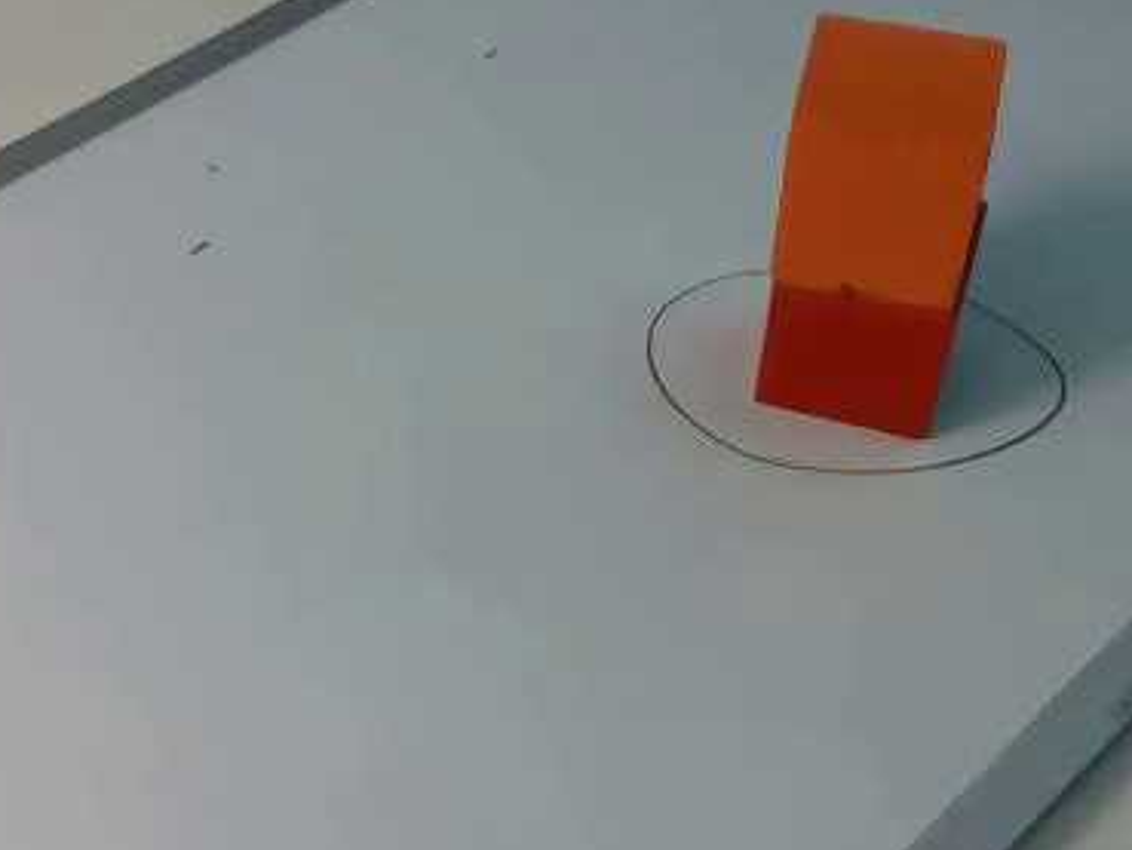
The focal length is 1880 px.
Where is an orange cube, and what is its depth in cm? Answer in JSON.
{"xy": [891, 154], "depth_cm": 46.9}
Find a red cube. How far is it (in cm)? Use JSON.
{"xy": [854, 351], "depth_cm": 51.6}
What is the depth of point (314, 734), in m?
0.468
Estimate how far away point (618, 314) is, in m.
0.572
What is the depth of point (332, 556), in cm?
50.7
